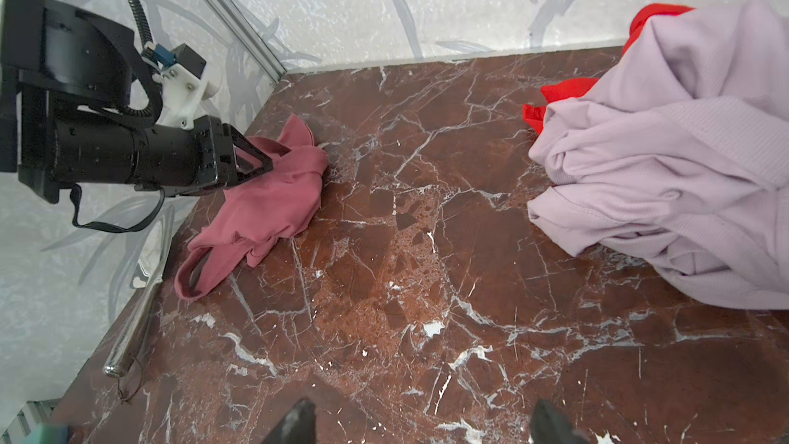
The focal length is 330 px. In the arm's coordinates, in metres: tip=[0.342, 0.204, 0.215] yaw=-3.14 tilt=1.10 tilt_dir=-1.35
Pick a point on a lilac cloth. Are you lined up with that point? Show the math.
Lilac cloth: at (698, 172)
Going straight down, the gripper lands at: (521, 440)
Gap right in the picture ≈ 0.137 m
Gap up in the picture ≈ 0.116 m
Picture right, in the arm's axes = (cos(yaw), sin(yaw)) = (cos(-3.14), sin(-3.14)) = (-1.000, -0.002)
Picture up, in the arm's axes = (-sin(yaw), cos(yaw)) = (0.002, -1.000)
Move = gap right × picture right + gap up × picture up = 0.137 × (-1.000, -0.002) + 0.116 × (0.002, -1.000) = (-0.137, -0.116) m
Target = tip + move = (0.342, 0.204) + (-0.137, -0.116) = (0.205, 0.088) m
Distance to move = √((-0.137)² + (-0.116)²) = 0.180 m
Lined up (within 0.02 m)? 0.180 ≥ 0.02, so no
